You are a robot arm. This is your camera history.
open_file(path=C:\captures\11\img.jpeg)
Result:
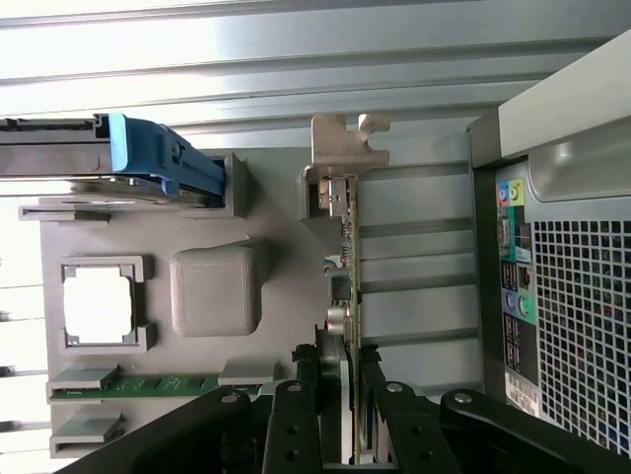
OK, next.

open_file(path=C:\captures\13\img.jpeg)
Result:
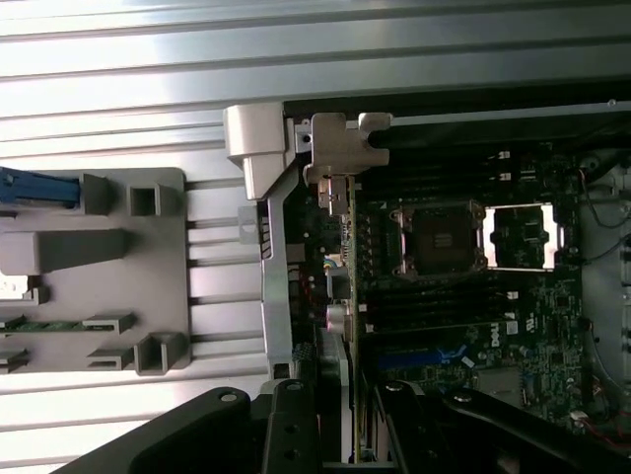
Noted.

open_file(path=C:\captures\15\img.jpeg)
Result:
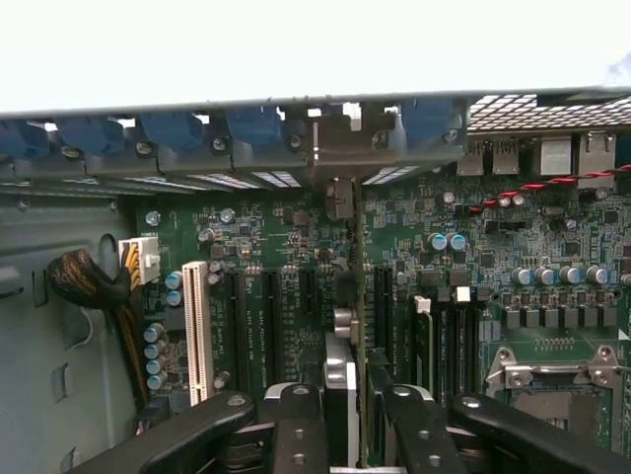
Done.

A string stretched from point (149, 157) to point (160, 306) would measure 5 in.
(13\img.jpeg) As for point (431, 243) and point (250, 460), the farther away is point (431, 243).
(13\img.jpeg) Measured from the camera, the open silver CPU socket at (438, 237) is 15 in away.
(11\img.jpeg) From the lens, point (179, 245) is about 11 in away.
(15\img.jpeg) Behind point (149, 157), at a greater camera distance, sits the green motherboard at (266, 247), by 4 in.
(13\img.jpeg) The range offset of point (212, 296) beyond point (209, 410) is 12 in.
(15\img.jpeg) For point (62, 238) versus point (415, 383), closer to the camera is point (62, 238).
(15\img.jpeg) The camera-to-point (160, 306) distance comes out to 9 in.
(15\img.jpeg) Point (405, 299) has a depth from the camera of 8 in.
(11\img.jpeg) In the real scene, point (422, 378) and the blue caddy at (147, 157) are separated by 10 in, point to point.
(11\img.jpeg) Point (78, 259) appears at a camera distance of 10 in.
